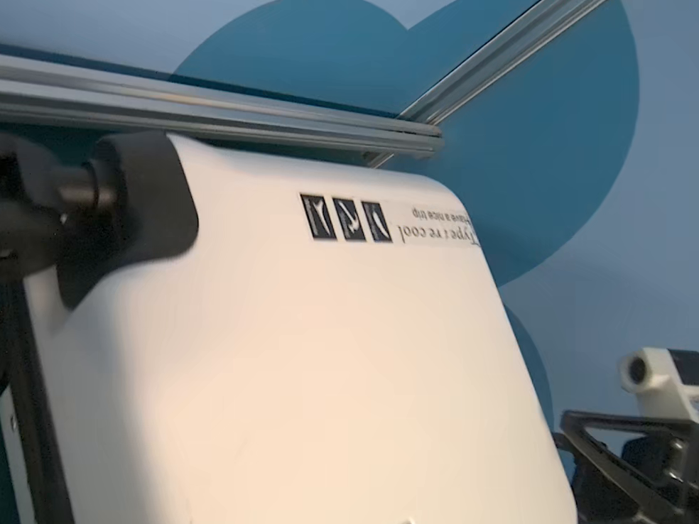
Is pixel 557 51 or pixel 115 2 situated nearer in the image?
pixel 115 2

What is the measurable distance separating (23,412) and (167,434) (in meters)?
0.099

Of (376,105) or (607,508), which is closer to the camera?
(607,508)

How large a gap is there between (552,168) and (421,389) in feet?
1.707

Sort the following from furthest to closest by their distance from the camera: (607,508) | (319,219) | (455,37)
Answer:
(455,37) → (607,508) → (319,219)

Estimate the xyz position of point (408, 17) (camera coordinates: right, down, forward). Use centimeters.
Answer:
(5.6, -25.4, 59.1)

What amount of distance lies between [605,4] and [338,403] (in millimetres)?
645

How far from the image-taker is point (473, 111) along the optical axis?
0.788 metres

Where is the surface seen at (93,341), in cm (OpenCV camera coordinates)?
(-10.8, 3.1, 18.1)

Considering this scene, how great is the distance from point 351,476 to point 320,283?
93mm

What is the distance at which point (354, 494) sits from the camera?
9.03 inches

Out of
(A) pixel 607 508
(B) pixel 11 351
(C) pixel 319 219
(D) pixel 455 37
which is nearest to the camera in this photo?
(B) pixel 11 351

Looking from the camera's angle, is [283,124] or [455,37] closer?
[283,124]

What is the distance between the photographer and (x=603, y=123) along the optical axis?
0.704m

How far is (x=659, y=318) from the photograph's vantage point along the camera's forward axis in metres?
0.683

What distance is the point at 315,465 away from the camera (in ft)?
0.713

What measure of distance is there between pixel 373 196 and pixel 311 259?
0.087 metres

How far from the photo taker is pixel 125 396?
16.9cm

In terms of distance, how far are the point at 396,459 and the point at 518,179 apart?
57.5cm

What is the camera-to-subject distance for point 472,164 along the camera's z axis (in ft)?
2.610

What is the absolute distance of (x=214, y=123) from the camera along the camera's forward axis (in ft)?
1.584

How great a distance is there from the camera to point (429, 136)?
801 mm

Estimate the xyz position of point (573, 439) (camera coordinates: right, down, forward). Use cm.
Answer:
(15.2, 12.0, 38.2)
